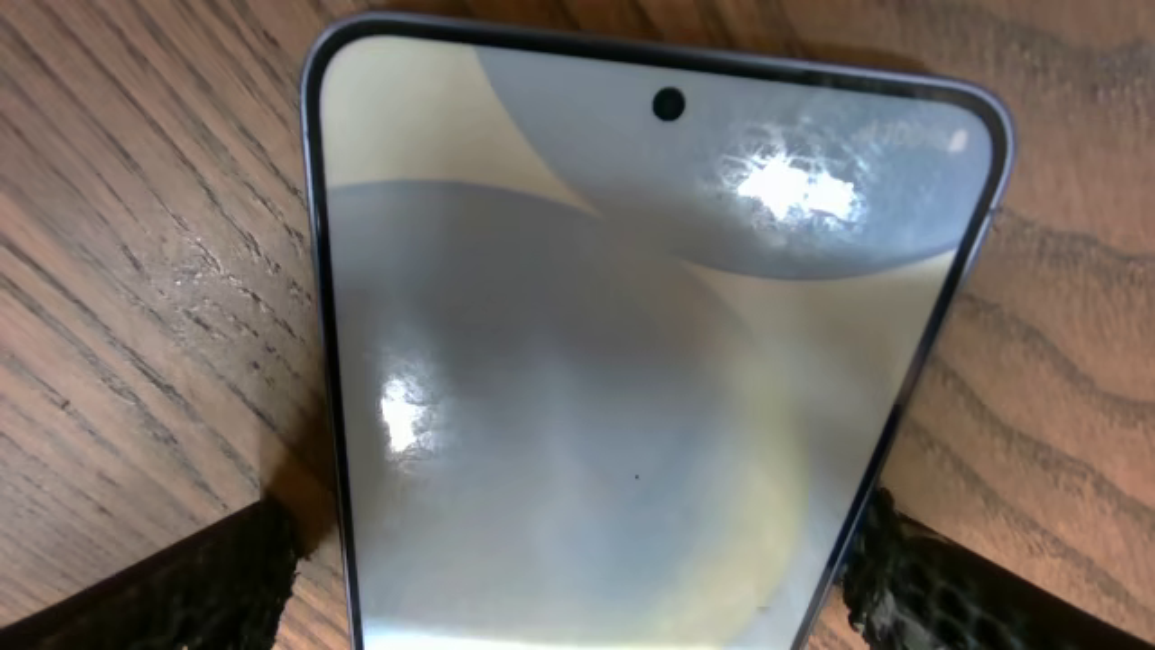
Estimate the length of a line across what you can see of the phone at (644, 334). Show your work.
Physical span ≈ 8.3 cm
Edges: (321, 329), (931, 339)
Span in the image = √((931 - 321)² + (339 - 329)²) = 610 px
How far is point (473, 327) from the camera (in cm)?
7.7
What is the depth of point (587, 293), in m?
0.075
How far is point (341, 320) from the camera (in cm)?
7.7
